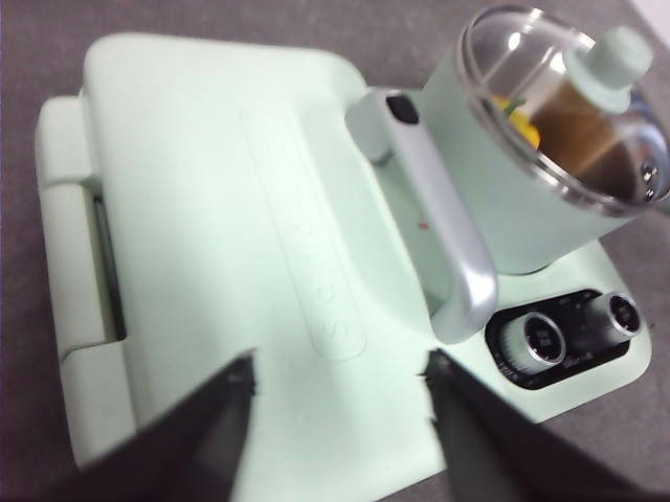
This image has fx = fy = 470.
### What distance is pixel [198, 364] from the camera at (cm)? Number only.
18.5

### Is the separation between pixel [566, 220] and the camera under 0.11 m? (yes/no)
No.

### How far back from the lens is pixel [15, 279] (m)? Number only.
0.257

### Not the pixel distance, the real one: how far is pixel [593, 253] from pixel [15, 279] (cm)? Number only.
39.4

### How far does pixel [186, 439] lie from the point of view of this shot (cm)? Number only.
8.7

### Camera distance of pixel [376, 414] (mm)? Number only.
202

